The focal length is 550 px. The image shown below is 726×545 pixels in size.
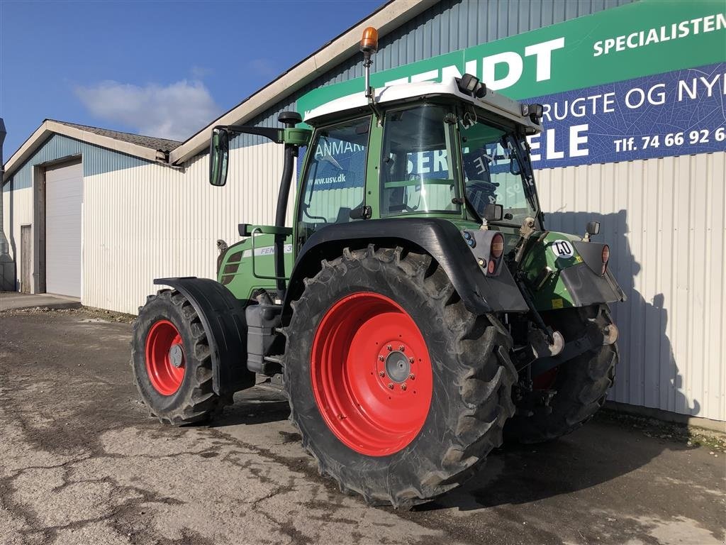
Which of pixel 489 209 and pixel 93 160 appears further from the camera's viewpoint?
pixel 93 160

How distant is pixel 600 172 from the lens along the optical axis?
230 inches

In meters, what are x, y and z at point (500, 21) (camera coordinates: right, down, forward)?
(1.62, -2.96, 6.52)

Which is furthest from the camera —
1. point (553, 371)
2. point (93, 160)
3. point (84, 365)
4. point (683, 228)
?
point (93, 160)

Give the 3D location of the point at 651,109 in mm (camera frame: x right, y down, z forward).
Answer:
(2879, -1621, 5496)

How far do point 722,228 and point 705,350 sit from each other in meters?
1.15

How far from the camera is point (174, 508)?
3355 millimetres

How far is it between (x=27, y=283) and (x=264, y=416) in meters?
16.5

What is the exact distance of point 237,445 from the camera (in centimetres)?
452

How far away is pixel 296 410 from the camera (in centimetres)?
373

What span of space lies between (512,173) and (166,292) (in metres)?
3.24

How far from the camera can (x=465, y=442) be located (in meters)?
2.90

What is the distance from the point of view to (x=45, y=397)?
19.3 feet

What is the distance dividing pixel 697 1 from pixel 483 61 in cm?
225

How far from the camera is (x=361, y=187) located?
3914 mm

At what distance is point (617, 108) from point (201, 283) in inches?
179

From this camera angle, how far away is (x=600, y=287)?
12.9ft

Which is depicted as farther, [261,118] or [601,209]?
[261,118]

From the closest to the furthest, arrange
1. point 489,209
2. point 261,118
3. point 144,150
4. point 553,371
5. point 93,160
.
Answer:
1. point 489,209
2. point 553,371
3. point 261,118
4. point 144,150
5. point 93,160

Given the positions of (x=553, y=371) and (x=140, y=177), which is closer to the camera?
(x=553, y=371)

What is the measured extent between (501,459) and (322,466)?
1.61 meters

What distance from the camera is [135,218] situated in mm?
12664

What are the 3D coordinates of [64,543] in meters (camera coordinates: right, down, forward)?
(-1.60, 1.44, 2.95)
